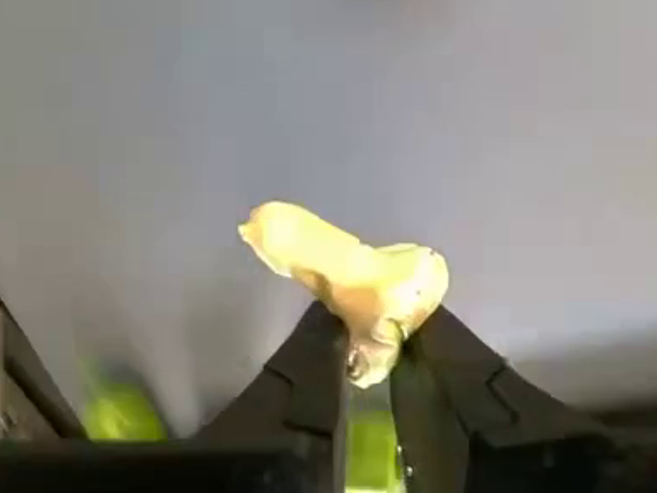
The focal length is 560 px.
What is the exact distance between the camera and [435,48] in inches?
4.33

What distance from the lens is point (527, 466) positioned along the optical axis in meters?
0.05

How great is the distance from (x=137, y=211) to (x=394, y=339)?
0.08 meters

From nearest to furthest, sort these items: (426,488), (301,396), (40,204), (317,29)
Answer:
(301,396) < (426,488) < (317,29) < (40,204)

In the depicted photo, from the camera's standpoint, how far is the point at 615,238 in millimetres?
131

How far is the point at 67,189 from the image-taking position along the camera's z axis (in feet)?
0.44

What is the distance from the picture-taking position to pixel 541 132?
0.388 ft

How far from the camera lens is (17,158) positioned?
0.430ft

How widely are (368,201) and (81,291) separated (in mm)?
84

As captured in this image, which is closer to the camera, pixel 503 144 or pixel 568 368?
pixel 503 144

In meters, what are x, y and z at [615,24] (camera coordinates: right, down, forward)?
(0.055, -0.042, 0.105)

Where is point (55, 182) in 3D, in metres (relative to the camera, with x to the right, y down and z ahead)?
(-0.067, -0.016, 0.134)

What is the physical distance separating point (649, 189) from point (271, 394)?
101mm

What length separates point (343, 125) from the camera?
12.1 cm

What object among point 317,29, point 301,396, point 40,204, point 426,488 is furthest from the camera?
point 40,204

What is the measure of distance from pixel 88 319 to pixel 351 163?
3.54 inches

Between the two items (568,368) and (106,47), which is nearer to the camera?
(106,47)

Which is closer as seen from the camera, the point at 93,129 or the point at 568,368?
the point at 93,129

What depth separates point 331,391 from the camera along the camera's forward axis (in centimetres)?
6.8

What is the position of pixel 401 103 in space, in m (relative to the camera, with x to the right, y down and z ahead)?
(0.015, -0.030, 0.117)

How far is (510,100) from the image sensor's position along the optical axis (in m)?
0.12

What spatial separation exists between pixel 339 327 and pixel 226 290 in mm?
68
